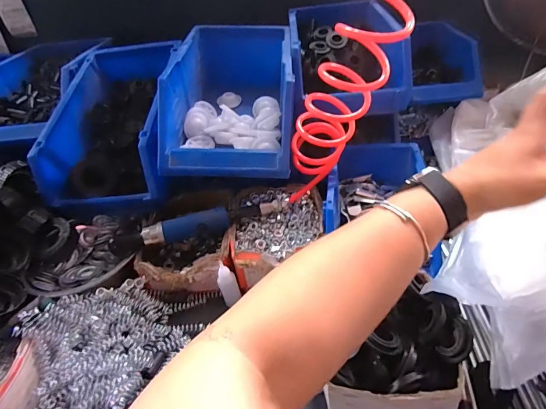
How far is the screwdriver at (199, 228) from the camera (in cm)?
52.5
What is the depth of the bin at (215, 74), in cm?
60.9
